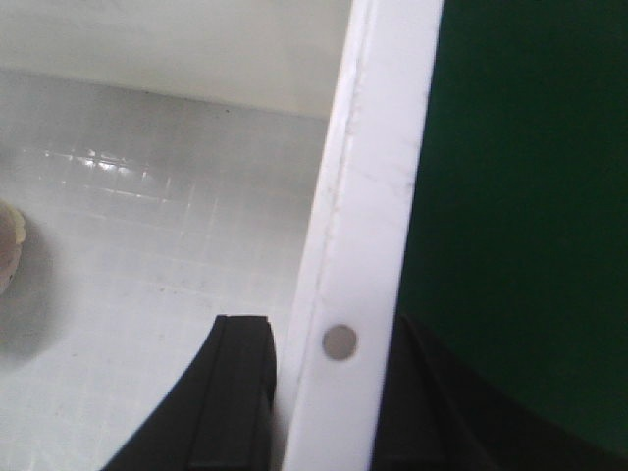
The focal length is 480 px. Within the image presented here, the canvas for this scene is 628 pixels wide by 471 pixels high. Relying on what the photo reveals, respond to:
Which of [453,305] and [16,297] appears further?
[453,305]

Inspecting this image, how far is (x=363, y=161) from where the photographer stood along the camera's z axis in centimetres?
8.9

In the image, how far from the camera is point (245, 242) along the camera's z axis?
29.5cm

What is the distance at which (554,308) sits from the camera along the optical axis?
354mm

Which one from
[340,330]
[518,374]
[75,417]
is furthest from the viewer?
[518,374]

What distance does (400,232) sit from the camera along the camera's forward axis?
9.0 cm

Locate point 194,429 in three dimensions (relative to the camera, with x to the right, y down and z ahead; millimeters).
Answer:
(-18, 31, 74)

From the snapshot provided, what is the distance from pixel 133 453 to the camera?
7.0 cm

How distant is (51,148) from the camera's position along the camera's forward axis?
31.7 cm

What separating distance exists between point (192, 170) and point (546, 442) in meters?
0.267

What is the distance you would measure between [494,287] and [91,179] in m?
0.287

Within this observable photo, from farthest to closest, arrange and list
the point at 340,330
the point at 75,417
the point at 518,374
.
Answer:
the point at 518,374, the point at 75,417, the point at 340,330

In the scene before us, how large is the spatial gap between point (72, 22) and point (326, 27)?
13.4 centimetres

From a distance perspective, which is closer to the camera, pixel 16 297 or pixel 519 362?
pixel 16 297

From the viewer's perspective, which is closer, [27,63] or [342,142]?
[342,142]

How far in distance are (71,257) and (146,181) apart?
66mm

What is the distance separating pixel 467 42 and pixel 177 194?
0.261 m

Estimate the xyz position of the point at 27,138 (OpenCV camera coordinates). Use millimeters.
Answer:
(-188, -54, 320)

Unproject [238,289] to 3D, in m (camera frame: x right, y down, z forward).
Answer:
(-0.046, 0.042, 0.291)

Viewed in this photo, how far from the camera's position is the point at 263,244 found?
0.293 metres

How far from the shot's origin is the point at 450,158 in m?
0.380

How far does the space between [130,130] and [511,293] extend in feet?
0.945

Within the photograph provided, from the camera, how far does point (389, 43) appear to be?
0.304 ft
